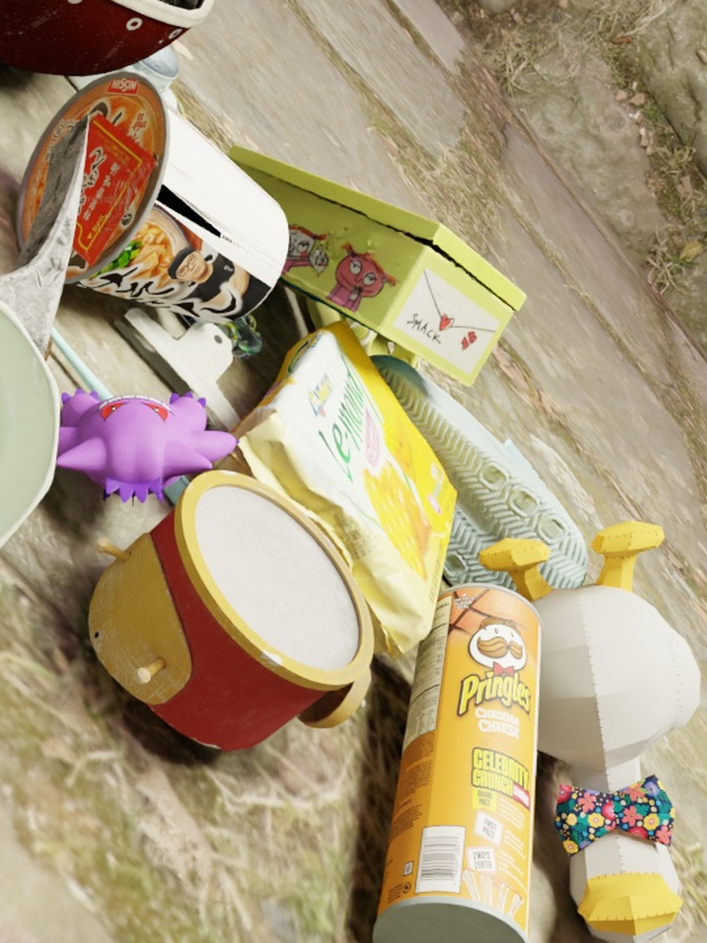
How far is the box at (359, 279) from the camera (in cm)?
85.7
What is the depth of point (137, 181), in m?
0.644
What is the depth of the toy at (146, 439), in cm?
59.4
